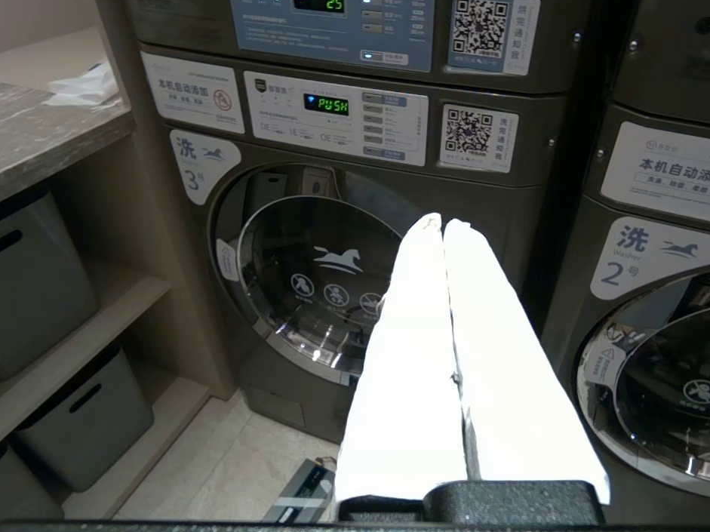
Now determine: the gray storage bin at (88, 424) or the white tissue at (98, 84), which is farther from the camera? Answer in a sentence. Depth comparison of the gray storage bin at (88, 424) and the white tissue at (98, 84): the farther is the gray storage bin.
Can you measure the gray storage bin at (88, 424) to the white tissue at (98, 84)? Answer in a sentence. From the gray storage bin at (88, 424) to the white tissue at (98, 84) it is 730 millimetres.
